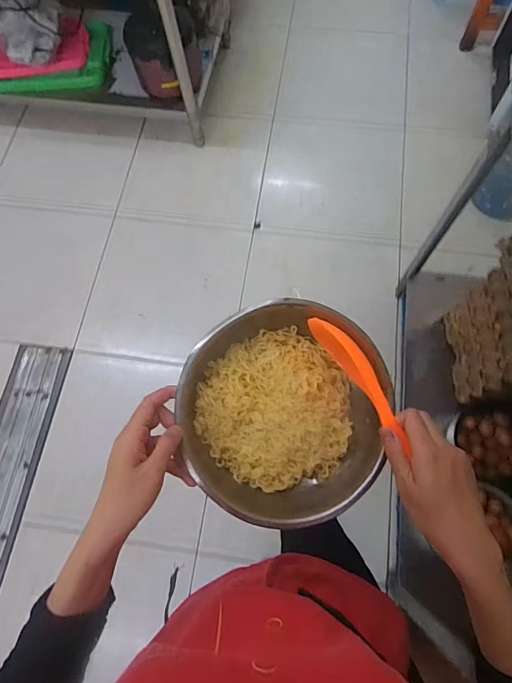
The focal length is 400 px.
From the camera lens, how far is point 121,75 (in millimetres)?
1732

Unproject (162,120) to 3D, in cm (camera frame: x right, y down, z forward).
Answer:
(-42.8, -101.8, 182.1)

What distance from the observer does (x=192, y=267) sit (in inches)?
60.57

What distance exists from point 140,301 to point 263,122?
1.019 metres

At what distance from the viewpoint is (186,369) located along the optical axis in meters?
0.396

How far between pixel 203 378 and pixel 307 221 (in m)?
1.356

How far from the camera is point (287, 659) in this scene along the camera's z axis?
0.297 metres

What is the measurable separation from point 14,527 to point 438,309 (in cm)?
158.1

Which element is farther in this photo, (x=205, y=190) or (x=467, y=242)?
(x=205, y=190)

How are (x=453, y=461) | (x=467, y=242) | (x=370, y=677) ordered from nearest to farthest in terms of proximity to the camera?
1. (x=370, y=677)
2. (x=453, y=461)
3. (x=467, y=242)

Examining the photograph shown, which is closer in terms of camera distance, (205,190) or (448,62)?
(205,190)

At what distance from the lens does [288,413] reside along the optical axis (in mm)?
414

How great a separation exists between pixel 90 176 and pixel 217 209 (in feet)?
2.222

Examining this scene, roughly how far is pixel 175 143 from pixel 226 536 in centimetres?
163.7

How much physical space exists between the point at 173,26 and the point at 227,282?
86.5 cm

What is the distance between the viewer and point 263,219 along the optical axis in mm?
1675

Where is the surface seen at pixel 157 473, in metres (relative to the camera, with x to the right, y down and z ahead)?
(-0.085, 0.114, 0.347)

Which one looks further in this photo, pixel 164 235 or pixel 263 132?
pixel 263 132

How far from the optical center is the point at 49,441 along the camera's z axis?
4.727 feet

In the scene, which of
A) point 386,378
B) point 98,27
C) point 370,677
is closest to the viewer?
point 370,677

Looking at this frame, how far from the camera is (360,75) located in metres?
1.895

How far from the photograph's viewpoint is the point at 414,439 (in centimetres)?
35.7

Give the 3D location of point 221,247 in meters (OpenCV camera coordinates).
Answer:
(-0.138, -0.371, 1.562)
